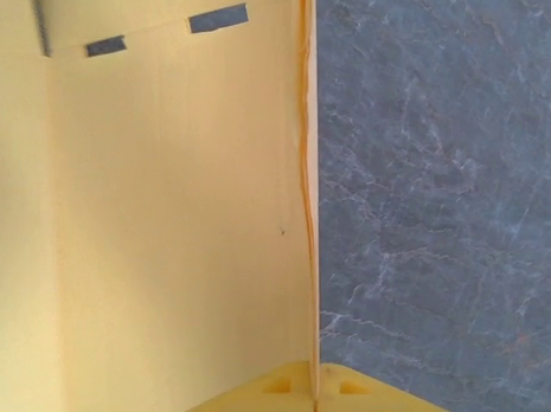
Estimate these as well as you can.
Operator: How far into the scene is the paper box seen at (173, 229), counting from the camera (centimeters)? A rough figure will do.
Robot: 18 centimeters.
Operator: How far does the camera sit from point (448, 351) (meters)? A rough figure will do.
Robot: 0.29 meters.
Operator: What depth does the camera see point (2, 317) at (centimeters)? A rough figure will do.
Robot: 16 centimeters.
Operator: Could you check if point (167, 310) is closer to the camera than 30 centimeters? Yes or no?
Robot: Yes.
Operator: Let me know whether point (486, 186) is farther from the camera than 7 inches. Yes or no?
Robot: Yes.
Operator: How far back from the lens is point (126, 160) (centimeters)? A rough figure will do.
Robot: 18 centimeters.
